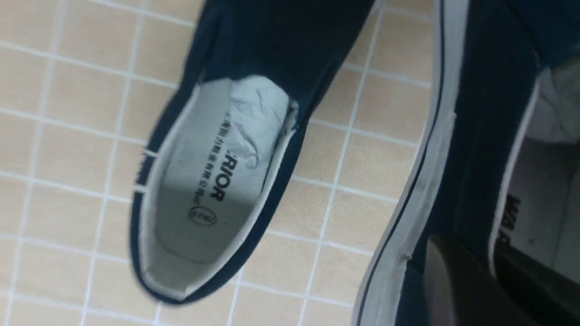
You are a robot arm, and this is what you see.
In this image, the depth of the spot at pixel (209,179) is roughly 22 cm.
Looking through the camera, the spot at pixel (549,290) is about 8 cm away.
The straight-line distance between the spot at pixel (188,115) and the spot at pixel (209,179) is 4 cm.
